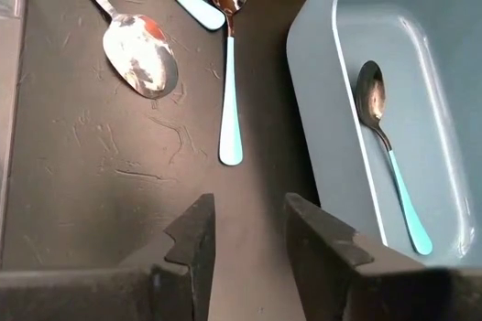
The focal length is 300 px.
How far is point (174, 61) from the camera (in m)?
0.22
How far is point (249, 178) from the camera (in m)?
0.22
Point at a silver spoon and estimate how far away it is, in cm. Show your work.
Position in the image: (370, 91)
Edges: (362, 67), (416, 251)
Size in pixels = sqrt((416 - 362)**2 + (251 - 67)**2) = 192 px
Real size ~ 16.2 cm
Depth = focal length * real size / size in pixels = 300 * 16.2 / 192 = 25.3 cm
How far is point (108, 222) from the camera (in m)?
0.19
